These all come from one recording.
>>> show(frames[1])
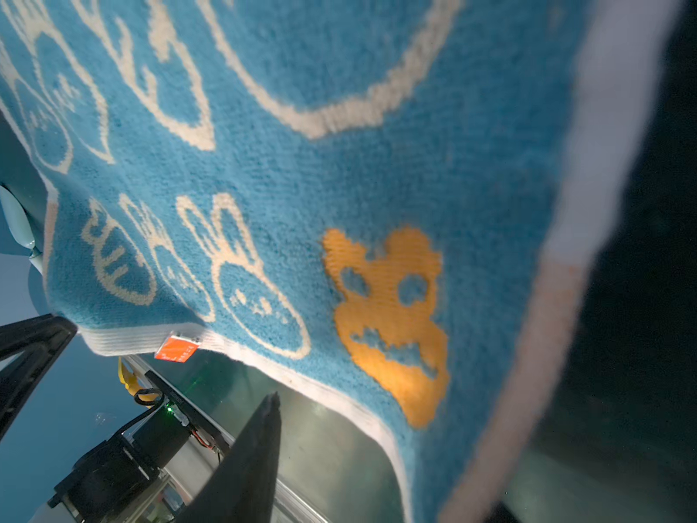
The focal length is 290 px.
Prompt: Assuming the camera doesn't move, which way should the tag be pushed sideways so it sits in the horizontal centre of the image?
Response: right

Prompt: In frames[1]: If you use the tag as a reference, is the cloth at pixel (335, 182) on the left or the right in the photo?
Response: right

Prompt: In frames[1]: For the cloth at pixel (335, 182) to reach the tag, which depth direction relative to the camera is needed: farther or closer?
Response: farther

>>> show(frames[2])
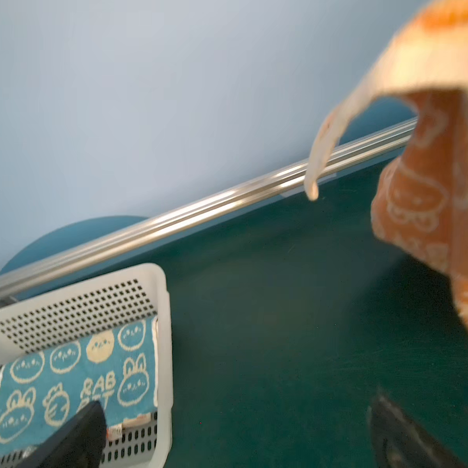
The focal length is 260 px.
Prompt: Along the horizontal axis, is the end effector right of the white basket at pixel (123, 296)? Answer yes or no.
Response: yes

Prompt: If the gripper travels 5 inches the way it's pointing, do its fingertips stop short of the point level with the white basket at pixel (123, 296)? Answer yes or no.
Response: yes

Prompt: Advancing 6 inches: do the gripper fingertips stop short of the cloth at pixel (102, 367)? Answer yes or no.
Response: yes

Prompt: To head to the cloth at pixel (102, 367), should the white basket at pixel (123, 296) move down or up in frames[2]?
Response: down

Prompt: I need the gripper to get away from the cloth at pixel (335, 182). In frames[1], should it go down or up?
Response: down

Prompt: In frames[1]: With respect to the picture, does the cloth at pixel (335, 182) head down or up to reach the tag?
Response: down

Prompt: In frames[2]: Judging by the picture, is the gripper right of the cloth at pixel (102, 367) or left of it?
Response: right

